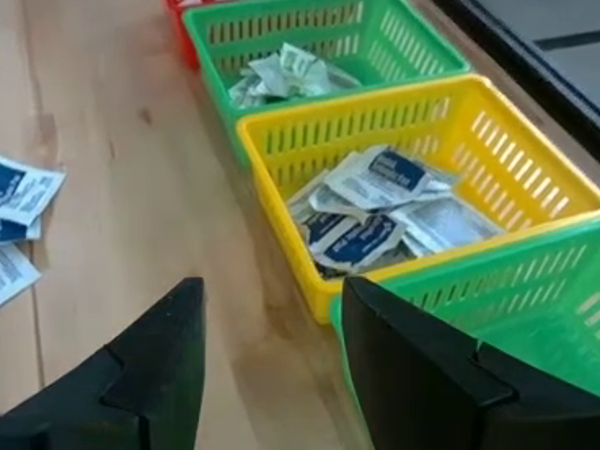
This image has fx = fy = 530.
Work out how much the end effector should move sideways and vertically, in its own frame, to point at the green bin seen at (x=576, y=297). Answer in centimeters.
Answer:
right by 16.1 centimeters; down by 7.5 centimeters
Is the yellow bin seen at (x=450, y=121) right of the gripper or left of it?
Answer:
right
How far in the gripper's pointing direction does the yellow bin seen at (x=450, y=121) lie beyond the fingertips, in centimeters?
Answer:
23.0 centimeters
